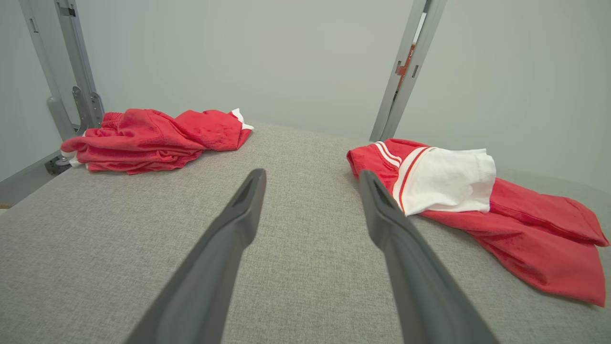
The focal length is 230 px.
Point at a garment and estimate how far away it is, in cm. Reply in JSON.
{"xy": [145, 141], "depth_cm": 26.1}
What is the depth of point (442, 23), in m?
0.597
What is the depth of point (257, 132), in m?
0.426
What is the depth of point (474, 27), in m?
0.593
